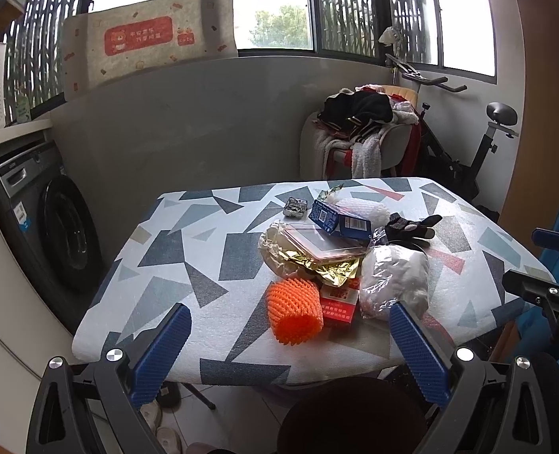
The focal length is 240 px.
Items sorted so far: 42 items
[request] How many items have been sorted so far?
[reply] So far, 42 items have been sorted.
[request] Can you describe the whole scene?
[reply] A pile of mixed items, including an orange netted piece and some crinkled wrapping, sits in the middle of a table. Behind it are a chair heaped with clothes and an exercise bike, with a dark front-loading washer or dryer on the left. Dark gripper parts with blue pads reach in along the bottom of the view.
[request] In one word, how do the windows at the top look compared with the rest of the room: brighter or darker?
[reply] Brighter
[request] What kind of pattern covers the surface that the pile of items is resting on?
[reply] The surface has a geometric pattern of angular shapes, mostly in white and grey.
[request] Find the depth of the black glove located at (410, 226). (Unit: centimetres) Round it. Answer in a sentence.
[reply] The black glove located at (410, 226) is at a depth of 42 centimetres.
